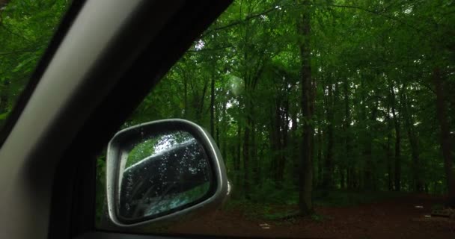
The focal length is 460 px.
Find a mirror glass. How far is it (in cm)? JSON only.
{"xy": [162, 175], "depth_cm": 77.8}
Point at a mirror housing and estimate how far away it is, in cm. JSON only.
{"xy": [154, 175], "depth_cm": 78.7}
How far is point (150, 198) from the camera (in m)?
0.788
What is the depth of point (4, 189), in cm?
76.9
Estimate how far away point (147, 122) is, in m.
0.844
